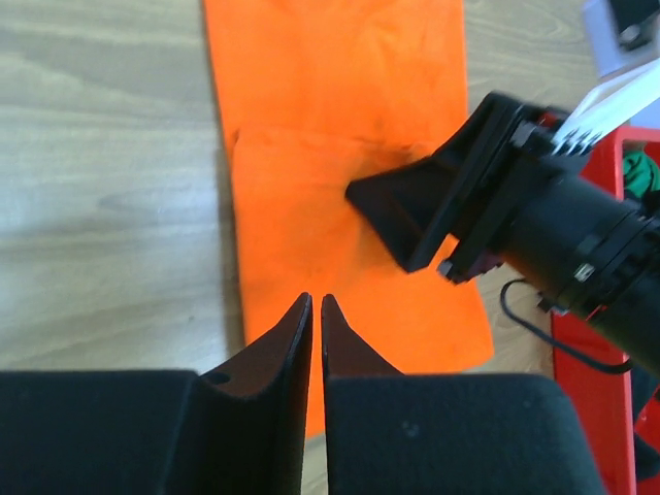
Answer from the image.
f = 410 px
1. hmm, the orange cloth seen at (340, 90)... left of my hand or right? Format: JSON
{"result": "right"}
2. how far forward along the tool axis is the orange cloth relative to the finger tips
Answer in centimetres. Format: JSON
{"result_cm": 17.7}
